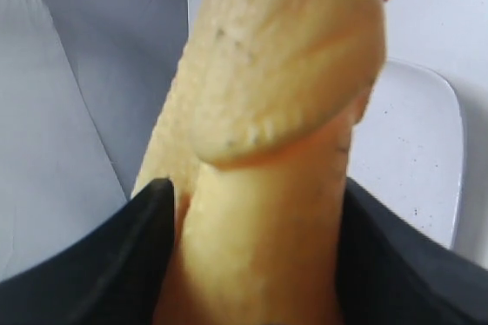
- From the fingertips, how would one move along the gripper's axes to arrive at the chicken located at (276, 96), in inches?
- 0.2 inches to the right, 1.7 inches up, 0.7 inches back
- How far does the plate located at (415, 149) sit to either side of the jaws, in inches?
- 4.6 inches to the right
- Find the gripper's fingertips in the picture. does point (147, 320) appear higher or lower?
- lower
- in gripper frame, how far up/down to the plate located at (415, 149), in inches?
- 2.3 inches down
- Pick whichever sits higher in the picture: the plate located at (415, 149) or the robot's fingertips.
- the plate located at (415, 149)
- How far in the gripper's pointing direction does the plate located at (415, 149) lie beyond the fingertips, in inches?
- 6.8 inches
